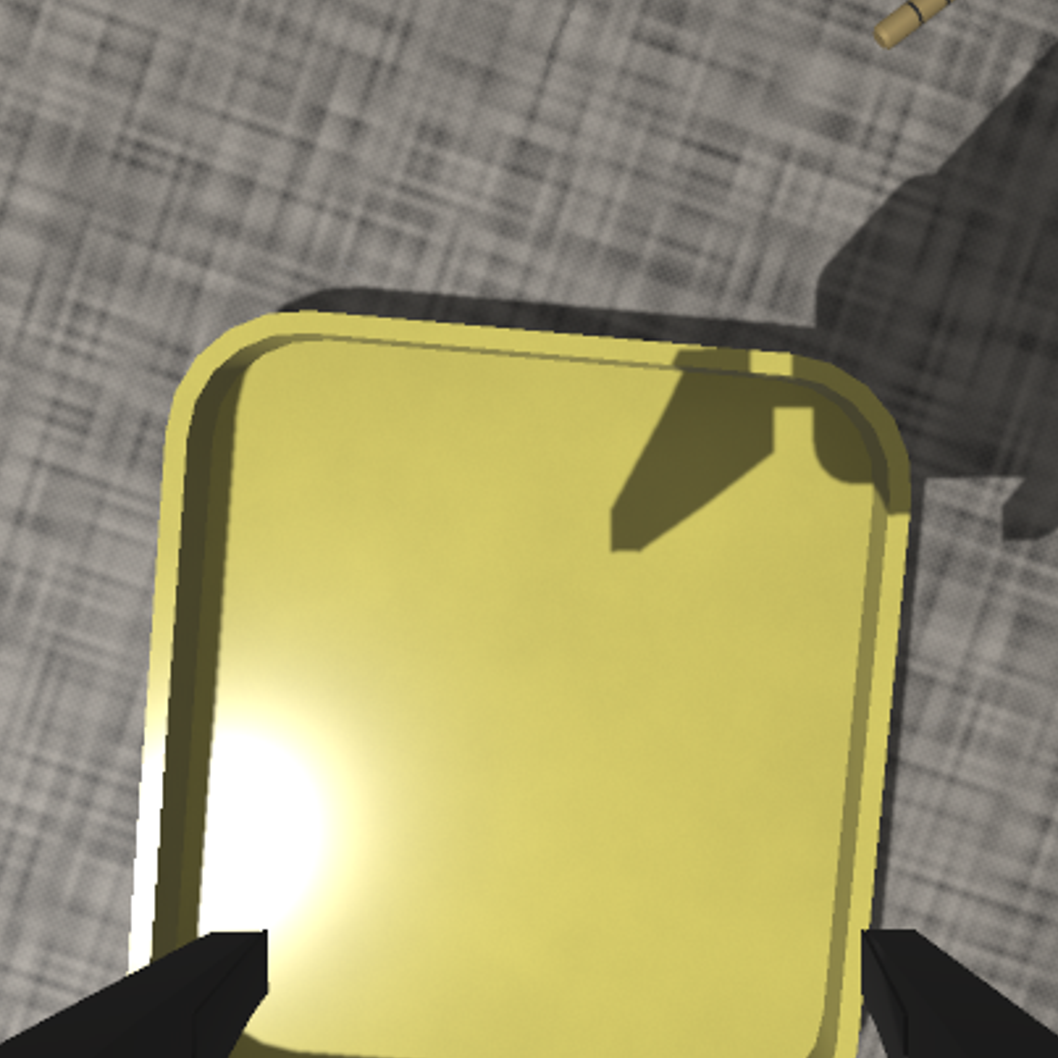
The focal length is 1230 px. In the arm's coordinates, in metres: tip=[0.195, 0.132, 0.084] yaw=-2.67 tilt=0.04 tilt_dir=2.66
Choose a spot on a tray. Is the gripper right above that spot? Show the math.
Tray: pixel (523, 707)
Going straight down, the gripper lands at: (585, 732)
Gap right in the image ≈ -0.014 m
Gap up in the image ≈ 0.006 m
Image right, in the arm's axes = (cos(yaw), sin(yaw)) = (cos(-2.67), sin(-2.67)) = (-0.891, -0.454)
Image up, in the arm's axes = (-sin(yaw), cos(yaw)) = (0.454, -0.891)
Move = gap right * image right + gap up * image up = -0.014 * (-0.891, -0.454) + 0.006 * (0.454, -0.891) = (0.015, 0.001) m
New position = tip + move = (0.195, 0.132) + (0.015, 0.001) = (0.210, 0.133) m
Length of the move = sqrt(0.015^2 + 0.001^2) = 0.015 m
Lined up (within 0.02 m)? 0.015 < 0.02, so yes
